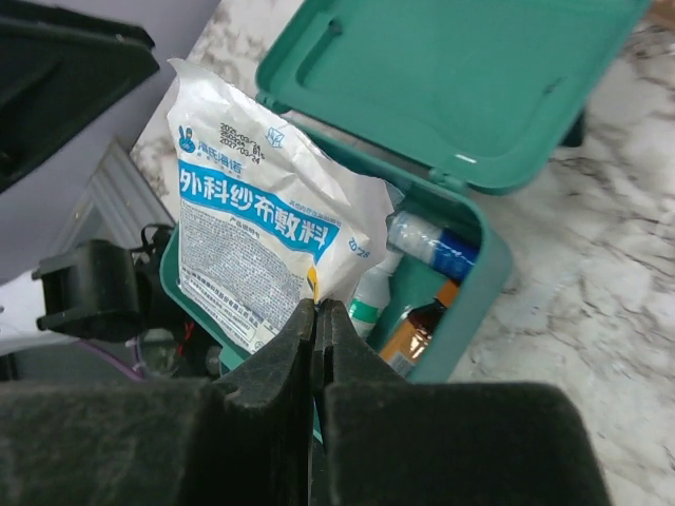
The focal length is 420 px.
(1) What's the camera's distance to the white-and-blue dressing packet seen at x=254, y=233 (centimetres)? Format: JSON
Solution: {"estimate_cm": 14.9}
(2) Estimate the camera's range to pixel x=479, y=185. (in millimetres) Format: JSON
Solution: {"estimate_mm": 211}
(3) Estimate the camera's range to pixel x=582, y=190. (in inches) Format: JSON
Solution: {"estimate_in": 11.5}
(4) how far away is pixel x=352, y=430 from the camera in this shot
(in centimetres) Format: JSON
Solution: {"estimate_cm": 3.2}
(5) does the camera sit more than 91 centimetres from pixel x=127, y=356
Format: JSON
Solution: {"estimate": false}
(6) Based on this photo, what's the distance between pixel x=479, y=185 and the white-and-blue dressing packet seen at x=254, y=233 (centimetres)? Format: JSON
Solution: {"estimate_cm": 12.2}
